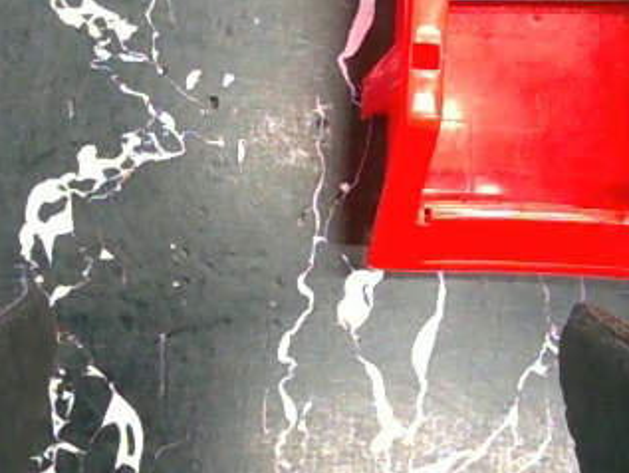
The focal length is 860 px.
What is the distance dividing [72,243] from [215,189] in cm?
5.0

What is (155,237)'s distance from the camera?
0.937ft

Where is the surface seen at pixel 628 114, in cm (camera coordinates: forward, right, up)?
(30.2, 11.1, 4.3)

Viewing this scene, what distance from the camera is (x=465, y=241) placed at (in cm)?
25.6

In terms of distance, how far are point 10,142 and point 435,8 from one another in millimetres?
148

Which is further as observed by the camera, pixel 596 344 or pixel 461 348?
pixel 461 348

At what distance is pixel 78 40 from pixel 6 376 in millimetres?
179

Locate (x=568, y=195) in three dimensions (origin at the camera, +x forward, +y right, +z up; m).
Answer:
(0.299, 0.089, 0.014)

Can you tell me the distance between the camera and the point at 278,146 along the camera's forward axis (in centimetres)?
29.0

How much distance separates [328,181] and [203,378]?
7.8 cm

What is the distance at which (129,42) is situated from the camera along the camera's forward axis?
0.933 ft

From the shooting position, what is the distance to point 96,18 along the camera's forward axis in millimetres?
283

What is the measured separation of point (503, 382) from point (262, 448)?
3.37 inches

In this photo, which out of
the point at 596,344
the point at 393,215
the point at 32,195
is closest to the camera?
the point at 596,344

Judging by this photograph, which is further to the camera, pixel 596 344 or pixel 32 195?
pixel 32 195

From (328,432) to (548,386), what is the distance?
0.08 meters

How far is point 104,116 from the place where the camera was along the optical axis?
0.28 meters

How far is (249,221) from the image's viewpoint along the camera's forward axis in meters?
0.29

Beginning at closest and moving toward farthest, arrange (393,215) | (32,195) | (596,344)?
(596,344) → (393,215) → (32,195)

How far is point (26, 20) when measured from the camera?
0.921 feet

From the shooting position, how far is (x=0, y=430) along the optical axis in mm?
127

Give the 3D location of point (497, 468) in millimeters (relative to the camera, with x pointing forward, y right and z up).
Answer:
(298, 63, -80)
